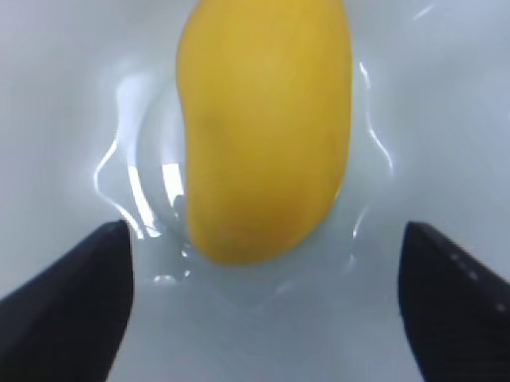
- What up/down adjustment of the end effector, in its own frame, centers it on the mango near (264, 105) in inches? Roughly is fine. Use a full sentence.
- The gripper's vertical error to the mango near (264, 105), expressed in its own frame, is 1 inch up.
- Along the approach direction, how far is the mango near (264, 105) past the fingertips in inches? Roughly is fine. Use a full sentence.
- Along the gripper's pointing direction, the mango near (264, 105) lies ahead of the fingertips by 2 inches.
